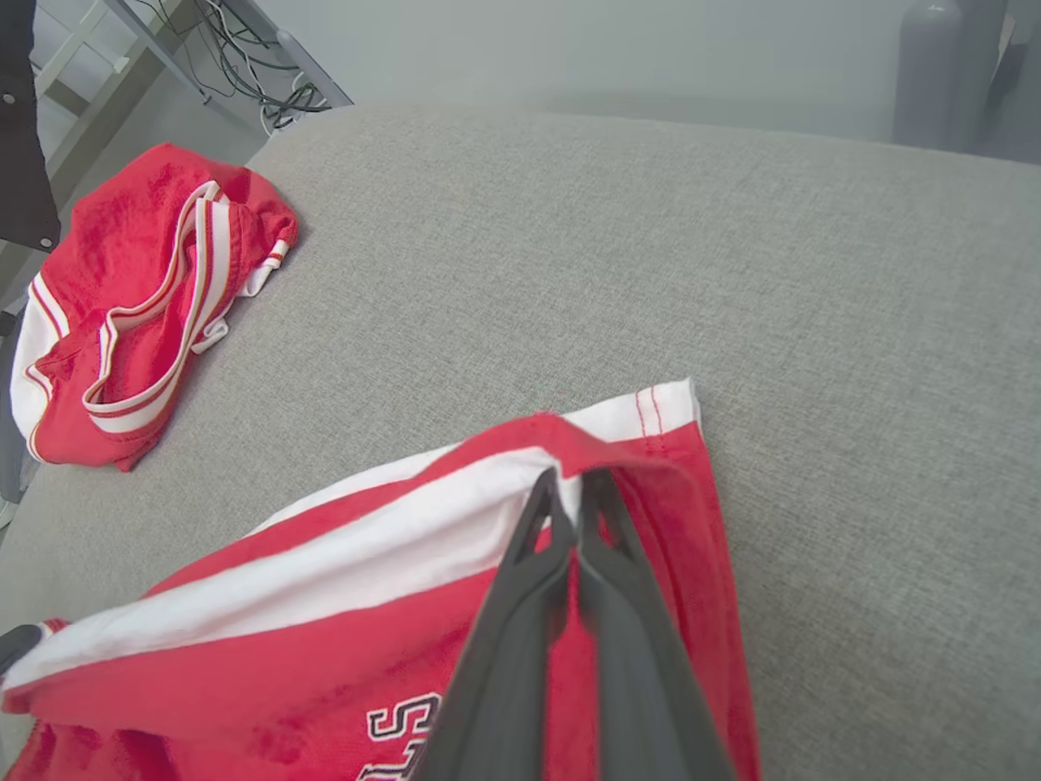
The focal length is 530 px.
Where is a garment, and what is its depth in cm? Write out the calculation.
Location: (131, 264)
Endpoints: (29, 449), (226, 165)
Size in pixels = √((226 - 29)² + (449 - 165)²) = 346 px
Actual size ≈ 20.6 cm
Depth = focal length · actual size / size in pixels = 530 · 20.6 / 346 = 31.6 cm
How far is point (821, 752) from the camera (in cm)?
10.8
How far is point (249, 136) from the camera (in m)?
1.37
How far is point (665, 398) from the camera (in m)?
0.15
